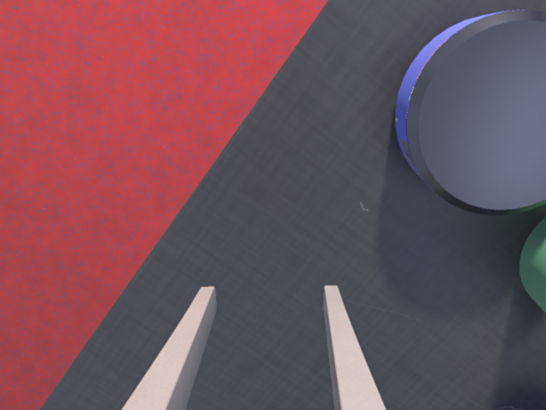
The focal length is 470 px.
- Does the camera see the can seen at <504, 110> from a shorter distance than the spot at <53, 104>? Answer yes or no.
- Yes.
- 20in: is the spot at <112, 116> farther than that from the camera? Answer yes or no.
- Yes.
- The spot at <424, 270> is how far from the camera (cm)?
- 24.6cm.
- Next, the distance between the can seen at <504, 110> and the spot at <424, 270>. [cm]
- 9.7cm.
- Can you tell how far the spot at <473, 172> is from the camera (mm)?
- 193mm.
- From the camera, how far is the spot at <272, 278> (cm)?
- 25.4cm.
